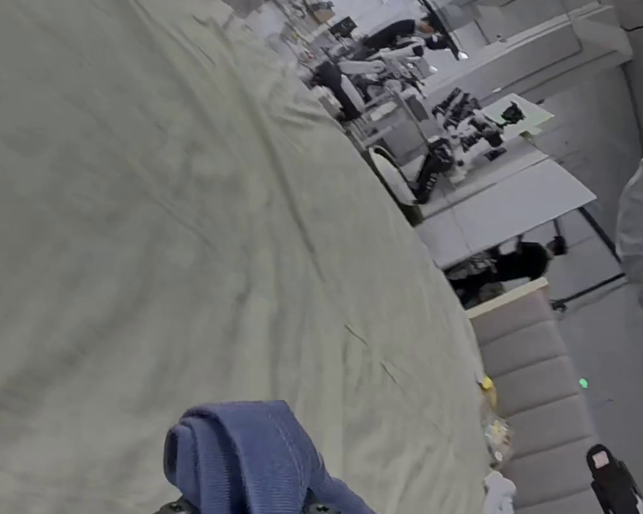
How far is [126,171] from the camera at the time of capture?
0.812ft

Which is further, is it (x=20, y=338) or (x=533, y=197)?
(x=533, y=197)

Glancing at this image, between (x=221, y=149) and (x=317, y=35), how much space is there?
650.7 centimetres

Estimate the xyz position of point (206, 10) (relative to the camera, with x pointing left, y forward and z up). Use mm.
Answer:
(206, 645, 528)

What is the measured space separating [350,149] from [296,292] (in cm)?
72.7

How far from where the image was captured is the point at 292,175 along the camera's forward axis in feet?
1.708

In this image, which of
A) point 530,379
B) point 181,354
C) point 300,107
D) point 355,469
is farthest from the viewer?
point 530,379

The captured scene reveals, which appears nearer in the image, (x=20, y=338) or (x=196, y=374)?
(x=20, y=338)

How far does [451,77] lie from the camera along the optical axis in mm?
5355

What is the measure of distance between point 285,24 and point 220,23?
520.6cm

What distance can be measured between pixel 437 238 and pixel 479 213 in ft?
1.609

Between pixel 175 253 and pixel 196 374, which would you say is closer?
pixel 196 374

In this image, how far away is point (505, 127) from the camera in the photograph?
273.3cm

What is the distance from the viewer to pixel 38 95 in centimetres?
20.3

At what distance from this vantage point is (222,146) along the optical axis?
1.283ft

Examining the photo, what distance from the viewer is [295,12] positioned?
18.402ft

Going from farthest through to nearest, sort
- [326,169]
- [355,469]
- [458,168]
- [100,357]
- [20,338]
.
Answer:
1. [458,168]
2. [326,169]
3. [355,469]
4. [100,357]
5. [20,338]

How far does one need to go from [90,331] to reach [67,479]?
0.080m

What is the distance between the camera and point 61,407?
13.1cm

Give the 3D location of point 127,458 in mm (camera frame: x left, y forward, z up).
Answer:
(96, 146, -100)

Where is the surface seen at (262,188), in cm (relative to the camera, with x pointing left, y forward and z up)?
(6.6, 42.0, 8.0)

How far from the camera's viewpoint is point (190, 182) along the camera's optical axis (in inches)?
12.17

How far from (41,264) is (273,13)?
19.289ft
